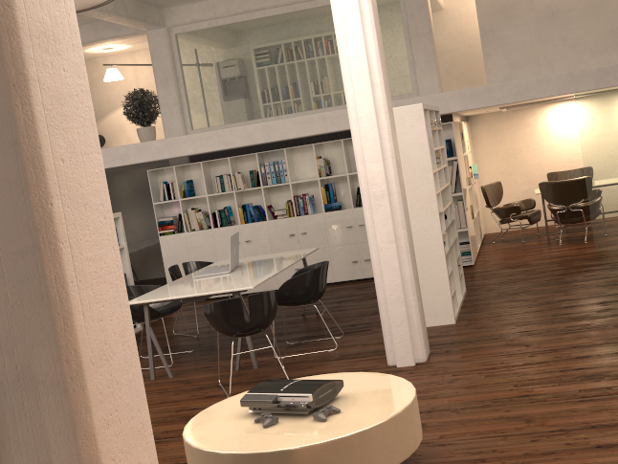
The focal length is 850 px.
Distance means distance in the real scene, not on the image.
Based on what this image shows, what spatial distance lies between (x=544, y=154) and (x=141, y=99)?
850cm

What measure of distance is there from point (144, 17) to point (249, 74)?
2041mm

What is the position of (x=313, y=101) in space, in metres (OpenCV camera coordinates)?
(0.08, -2.35, 15.31)

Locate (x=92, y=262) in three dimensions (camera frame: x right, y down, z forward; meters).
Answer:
(-0.64, 0.09, 2.60)

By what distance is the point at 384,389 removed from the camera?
5991mm

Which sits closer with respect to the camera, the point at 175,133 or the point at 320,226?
the point at 320,226

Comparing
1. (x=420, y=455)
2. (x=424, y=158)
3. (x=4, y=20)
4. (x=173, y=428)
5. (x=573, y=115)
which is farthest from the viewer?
(x=573, y=115)

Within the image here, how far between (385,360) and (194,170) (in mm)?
7639

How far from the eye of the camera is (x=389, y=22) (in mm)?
14788

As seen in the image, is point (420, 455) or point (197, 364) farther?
point (197, 364)

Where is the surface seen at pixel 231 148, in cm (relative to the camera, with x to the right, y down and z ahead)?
(-134, -144, 1482)

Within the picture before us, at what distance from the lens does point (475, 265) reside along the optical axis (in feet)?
47.3

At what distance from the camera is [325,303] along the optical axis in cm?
1319

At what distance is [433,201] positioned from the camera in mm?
10125

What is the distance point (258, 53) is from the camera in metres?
15.4

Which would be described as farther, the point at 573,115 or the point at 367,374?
the point at 573,115

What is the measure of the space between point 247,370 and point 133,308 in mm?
1817

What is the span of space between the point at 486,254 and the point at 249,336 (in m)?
7.59

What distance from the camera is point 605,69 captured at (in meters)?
13.0

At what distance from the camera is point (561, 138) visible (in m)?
17.9

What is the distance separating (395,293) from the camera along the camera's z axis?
339 inches

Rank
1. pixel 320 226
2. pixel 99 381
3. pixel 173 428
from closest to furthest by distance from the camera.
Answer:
pixel 99 381 → pixel 173 428 → pixel 320 226

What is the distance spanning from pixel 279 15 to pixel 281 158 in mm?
2559
